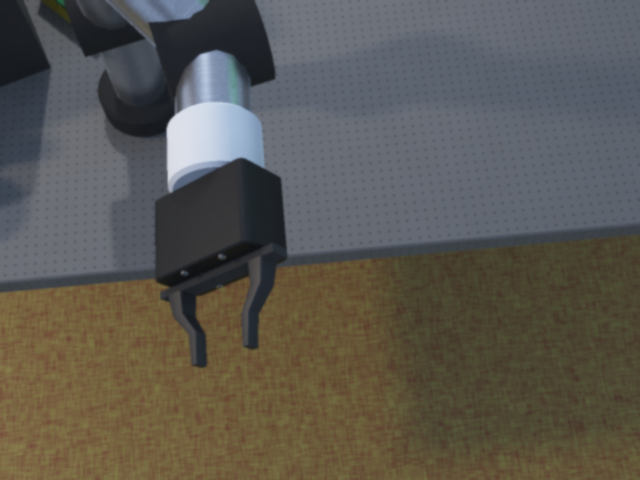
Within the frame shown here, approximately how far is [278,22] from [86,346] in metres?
0.930

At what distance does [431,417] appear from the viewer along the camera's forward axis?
1.659 metres

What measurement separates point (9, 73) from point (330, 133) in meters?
0.363

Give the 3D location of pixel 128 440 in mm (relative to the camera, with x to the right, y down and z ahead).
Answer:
(-357, 374, 1651)

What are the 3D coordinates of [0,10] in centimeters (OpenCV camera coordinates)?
(-32.4, -23.3, 89.8)

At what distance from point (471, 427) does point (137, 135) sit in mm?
960

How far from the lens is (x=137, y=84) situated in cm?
90.5

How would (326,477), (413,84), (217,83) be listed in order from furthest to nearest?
(326,477) → (413,84) → (217,83)

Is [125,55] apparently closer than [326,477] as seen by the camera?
Yes

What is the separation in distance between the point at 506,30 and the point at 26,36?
53.2 cm

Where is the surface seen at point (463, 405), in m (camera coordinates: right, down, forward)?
(0.270, 0.312, 1.667)

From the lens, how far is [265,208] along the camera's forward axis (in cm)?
57.7

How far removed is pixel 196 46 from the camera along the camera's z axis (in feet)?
2.069

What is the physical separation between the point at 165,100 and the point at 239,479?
2.936 ft

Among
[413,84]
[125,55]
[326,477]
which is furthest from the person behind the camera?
[326,477]

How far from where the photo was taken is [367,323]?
173.3cm

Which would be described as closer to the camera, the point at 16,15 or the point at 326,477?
the point at 16,15

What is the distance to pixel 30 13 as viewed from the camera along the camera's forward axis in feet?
3.397

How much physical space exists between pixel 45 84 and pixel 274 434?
2.875 feet

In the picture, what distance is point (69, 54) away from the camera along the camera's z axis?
3.320 feet

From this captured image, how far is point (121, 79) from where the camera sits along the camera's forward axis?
35.32 inches

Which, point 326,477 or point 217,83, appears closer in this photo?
point 217,83

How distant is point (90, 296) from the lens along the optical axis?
1.764m
